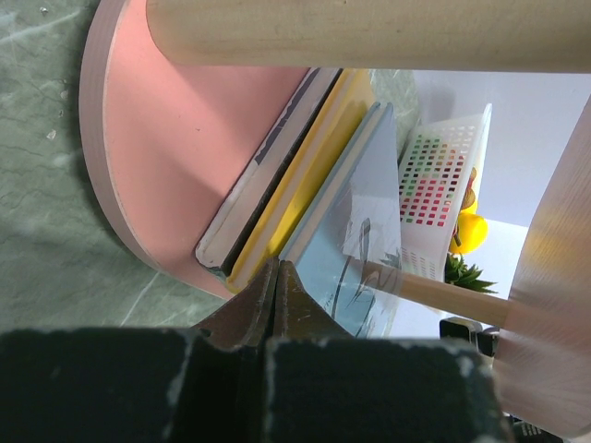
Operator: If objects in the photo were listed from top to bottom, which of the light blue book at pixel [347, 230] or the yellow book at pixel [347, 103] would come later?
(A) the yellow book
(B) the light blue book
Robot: (B) the light blue book
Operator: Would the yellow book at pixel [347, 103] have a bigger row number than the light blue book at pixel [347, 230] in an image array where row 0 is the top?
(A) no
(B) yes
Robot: (A) no
